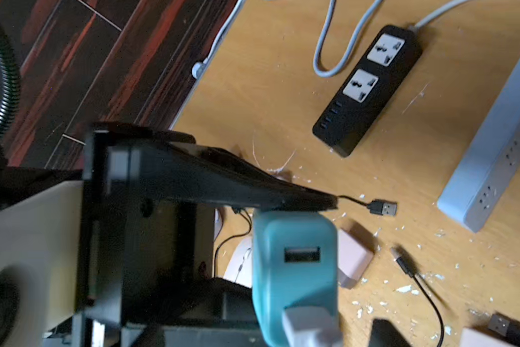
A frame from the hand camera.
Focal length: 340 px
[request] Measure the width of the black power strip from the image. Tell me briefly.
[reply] Just about 5.4 cm.
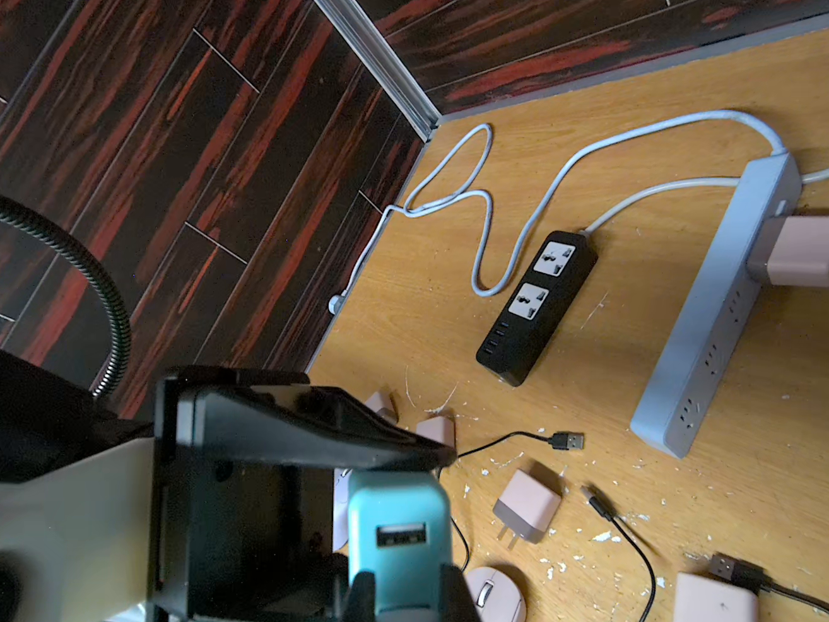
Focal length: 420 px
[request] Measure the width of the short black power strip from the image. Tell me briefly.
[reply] Just about 5.6 cm.
